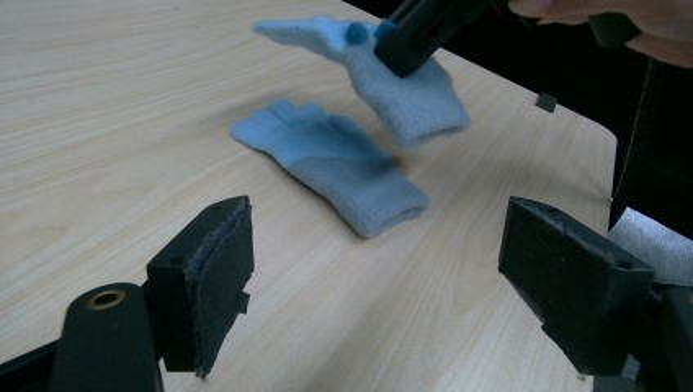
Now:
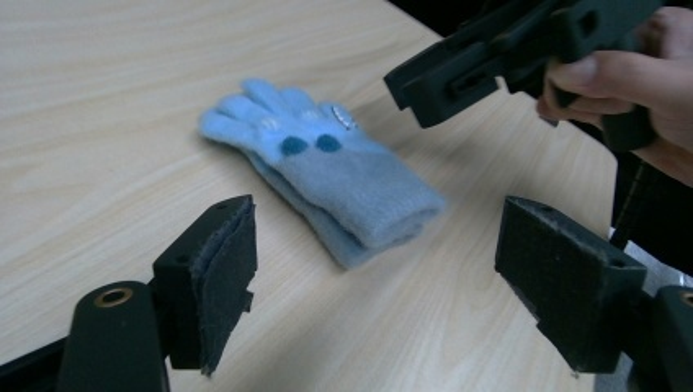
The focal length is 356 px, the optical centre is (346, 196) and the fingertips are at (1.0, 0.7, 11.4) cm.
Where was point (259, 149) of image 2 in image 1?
[280, 150]
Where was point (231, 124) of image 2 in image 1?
[254, 134]
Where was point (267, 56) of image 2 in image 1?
[278, 78]
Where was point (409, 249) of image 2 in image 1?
[419, 221]
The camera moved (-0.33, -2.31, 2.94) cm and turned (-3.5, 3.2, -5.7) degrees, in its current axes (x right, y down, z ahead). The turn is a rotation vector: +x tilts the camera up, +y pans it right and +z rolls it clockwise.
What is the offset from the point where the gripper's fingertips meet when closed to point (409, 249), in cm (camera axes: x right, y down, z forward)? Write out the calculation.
Match in image 1: (419, 221)
Lens distortion: small
With the camera's turn undone = (419, 221) rotated by (3.5, -3.2, 5.7) degrees = (397, 205)
Parallax in y = 205 − 249 = -44 px
Pixels from centre = 205 − 196 = 9 px
Depth = (focal length × move down − pixels from centre × move ahead) ÷ parallax = (356 × (-2.31) − 9 × 2.94) ÷ (-44) = (-822.36 − 26.46) ÷ (-44) = -848.82 ÷ (-44) = 19.3 cm
Right of the camera = (x − centre x) × depth ÷ focal length = (409 − 346) × 19.3 ÷ 356 = 3.4 cm
Down from the camera = (y − centre y) × depth ÷ focal length = (249 − 196) × 19.3 ÷ 356 = 2.9 cm
From the fingertips = (right, down, depth) − fingertips = (3.4, 2.9, 19.3) − (1.0, 0.7, 11.4) = (2.4, 2.2, 7.9) cm
Is that point where the fingertips would close? no
